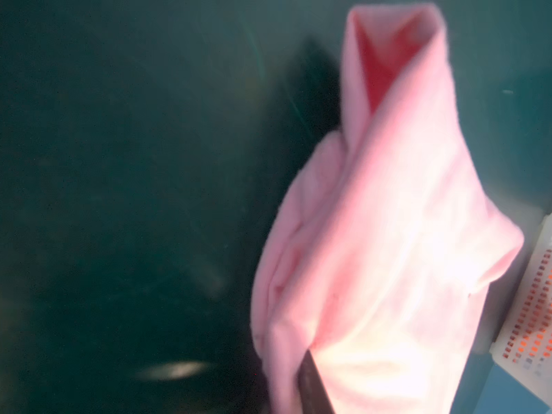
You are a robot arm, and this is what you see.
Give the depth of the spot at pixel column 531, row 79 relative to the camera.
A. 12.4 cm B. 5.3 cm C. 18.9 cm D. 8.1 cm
C.
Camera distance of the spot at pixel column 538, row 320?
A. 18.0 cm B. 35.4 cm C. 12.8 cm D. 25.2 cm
B.
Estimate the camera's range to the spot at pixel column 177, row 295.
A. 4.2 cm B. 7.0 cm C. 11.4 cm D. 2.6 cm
B.
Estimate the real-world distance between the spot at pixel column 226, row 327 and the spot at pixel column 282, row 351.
2.2 cm
